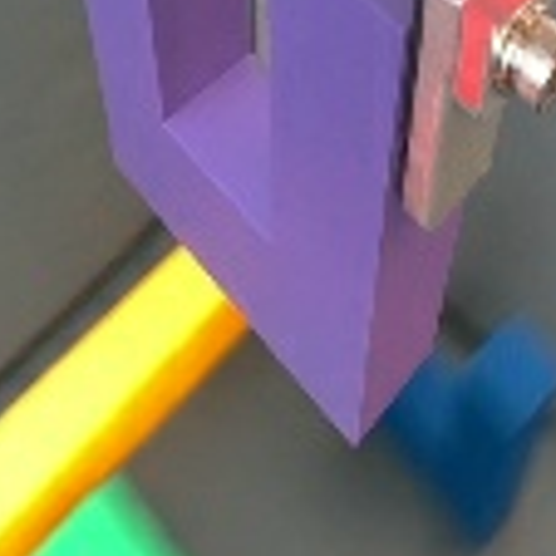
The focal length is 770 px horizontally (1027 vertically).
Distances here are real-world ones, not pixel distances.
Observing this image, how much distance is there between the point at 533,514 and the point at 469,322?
0.088m

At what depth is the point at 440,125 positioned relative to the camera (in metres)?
0.131

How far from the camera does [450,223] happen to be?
0.177 metres

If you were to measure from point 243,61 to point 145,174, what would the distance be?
4.1 centimetres

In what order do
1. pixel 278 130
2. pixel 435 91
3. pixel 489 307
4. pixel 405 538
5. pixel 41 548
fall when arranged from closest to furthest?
pixel 435 91
pixel 278 130
pixel 41 548
pixel 405 538
pixel 489 307

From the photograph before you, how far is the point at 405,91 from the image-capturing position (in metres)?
0.134

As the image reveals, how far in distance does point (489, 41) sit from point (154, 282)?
326 millimetres

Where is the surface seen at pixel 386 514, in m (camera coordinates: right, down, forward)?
(0.056, 0.092, 0.398)

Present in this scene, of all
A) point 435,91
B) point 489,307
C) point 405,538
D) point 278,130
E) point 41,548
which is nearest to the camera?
point 435,91

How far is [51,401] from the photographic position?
395 mm

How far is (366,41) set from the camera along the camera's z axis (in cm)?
13.2

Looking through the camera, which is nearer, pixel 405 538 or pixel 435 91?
pixel 435 91

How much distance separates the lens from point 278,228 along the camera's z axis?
187 millimetres

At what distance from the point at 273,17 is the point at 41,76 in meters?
0.338

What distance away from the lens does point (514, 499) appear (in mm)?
380

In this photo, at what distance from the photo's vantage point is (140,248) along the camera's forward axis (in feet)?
1.590

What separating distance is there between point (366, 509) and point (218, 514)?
7.6 cm

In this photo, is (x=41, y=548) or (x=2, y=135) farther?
(x=2, y=135)

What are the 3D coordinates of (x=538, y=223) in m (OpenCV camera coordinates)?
(0.144, -0.022, 0.416)

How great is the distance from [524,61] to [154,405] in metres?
0.326

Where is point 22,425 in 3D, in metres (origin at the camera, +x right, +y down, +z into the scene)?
(-0.126, 0.055, 0.389)

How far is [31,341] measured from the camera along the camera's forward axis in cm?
45.1

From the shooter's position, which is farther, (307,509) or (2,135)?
(2,135)
